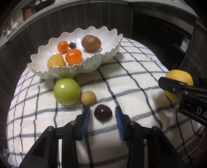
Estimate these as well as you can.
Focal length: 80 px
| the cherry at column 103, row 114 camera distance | 107 mm. |
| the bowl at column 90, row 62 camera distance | 122 mm. |
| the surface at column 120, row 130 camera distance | 82 mm. |
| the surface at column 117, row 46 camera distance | 137 mm. |
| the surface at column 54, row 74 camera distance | 120 mm. |
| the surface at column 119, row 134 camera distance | 106 mm. |
